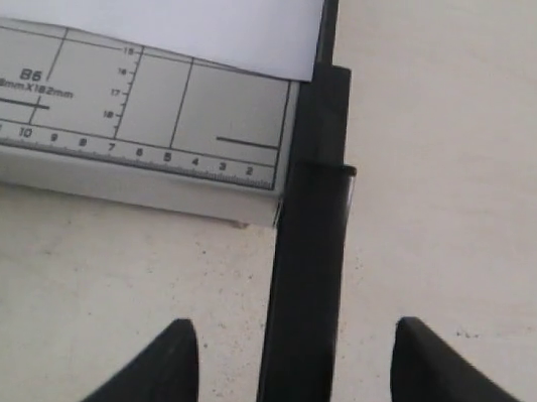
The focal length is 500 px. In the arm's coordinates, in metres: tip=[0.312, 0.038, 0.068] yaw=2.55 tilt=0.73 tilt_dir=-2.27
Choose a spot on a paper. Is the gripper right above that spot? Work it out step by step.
Paper: at (258, 35)
Where the gripper would land: (292, 356)
Offset right in the image ≈ -0.013 m
Offset up in the image ≈ 0.136 m
Image right, in the arm's axes = (cos(yaw), sin(yaw)) = (cos(2.55), sin(2.55)) = (-0.830, 0.558)
Image up, in the arm's axes = (-sin(yaw), cos(yaw)) = (-0.558, -0.830)
Move = offset right · image right + offset up · image up = -0.013 · (-0.830, 0.558) + 0.136 · (-0.558, -0.830) = (-0.065, -0.120) m
Target = tip + move = (0.312, 0.038) + (-0.065, -0.120) = (0.247, -0.082) m
Length of the move = √((-0.065)² + (-0.120)²) = 0.136 m
Lined up (within 0.02 m)? 0.136 ≥ 0.02, so no
